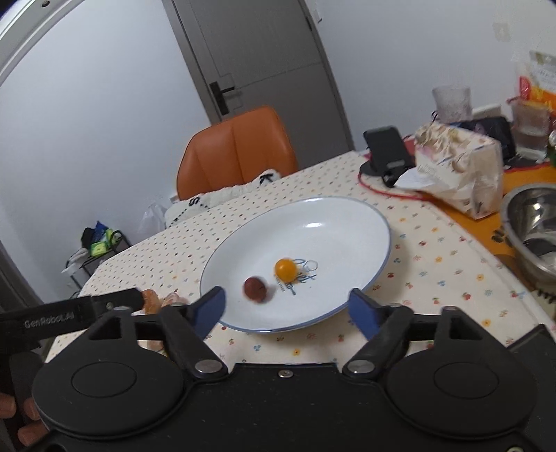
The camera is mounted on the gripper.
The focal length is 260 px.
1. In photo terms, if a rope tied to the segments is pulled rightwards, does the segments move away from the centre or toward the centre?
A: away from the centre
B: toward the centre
B
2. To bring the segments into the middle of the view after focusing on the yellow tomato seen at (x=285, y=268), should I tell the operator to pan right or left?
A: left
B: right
A
